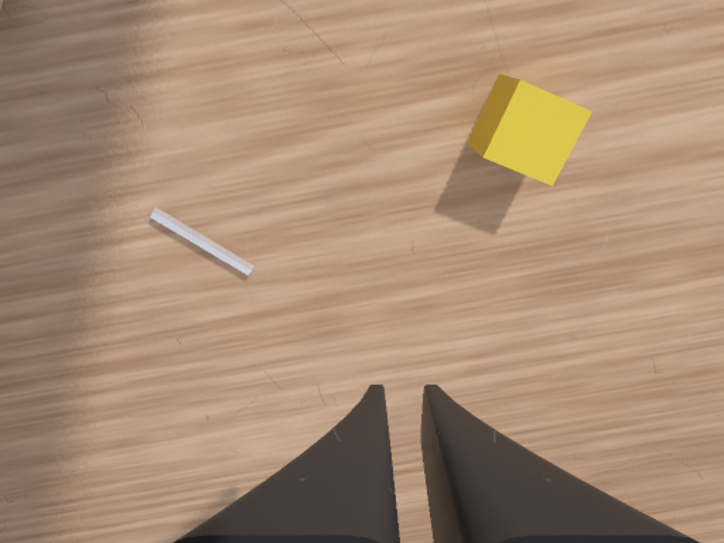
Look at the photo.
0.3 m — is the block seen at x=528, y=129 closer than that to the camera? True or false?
true
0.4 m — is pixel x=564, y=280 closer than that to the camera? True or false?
true
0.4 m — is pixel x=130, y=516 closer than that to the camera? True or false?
true
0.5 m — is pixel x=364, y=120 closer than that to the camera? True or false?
true
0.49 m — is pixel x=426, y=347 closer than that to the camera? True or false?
true
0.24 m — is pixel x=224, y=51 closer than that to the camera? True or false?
true
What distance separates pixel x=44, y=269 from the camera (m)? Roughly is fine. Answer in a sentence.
It's about 0.21 m away.
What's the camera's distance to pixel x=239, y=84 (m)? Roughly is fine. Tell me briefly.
0.19 m from the camera.
